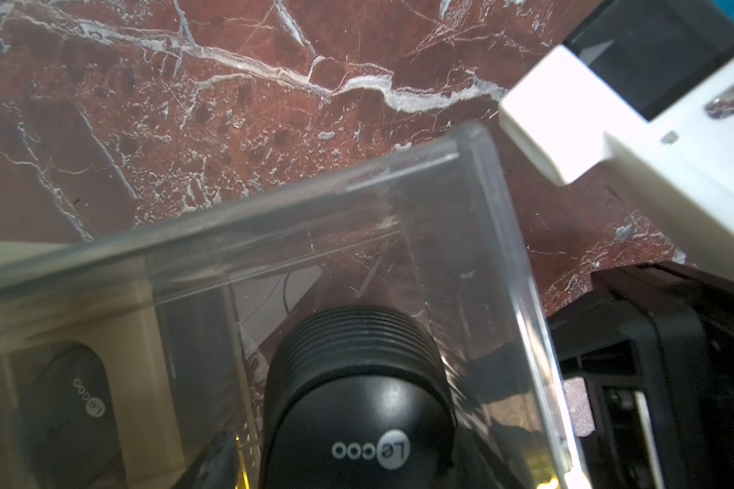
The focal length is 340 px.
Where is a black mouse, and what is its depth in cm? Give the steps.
Position in the image: (359, 414)
Endpoints: (263, 431), (454, 431)
Size in pixels = 454 − 263 = 191 px
Real size ≈ 5.0 cm
Depth = focal length × real size ÷ size in pixels = 340 × 5.0 ÷ 191 = 8.9 cm
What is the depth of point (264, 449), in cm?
9.0
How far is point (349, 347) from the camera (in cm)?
9.3
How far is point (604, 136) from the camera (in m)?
0.093
